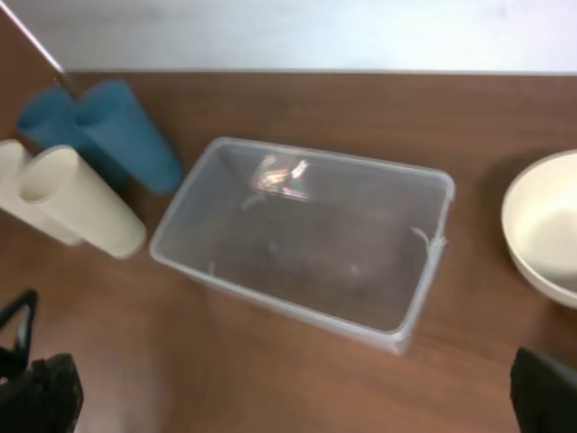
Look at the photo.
Estimate depth: pixel column 357, row 72. Give it in cm.
Answer: About 71.2 cm.
Estimate depth: pixel column 556, row 15. Give it in cm.
Answer: About 53.0 cm.
Estimate depth: pixel column 59, row 327. Give it in cm.
Answer: About 61.4 cm.
Estimate depth: pixel column 455, row 268. Give it in cm.
Answer: About 48.6 cm.
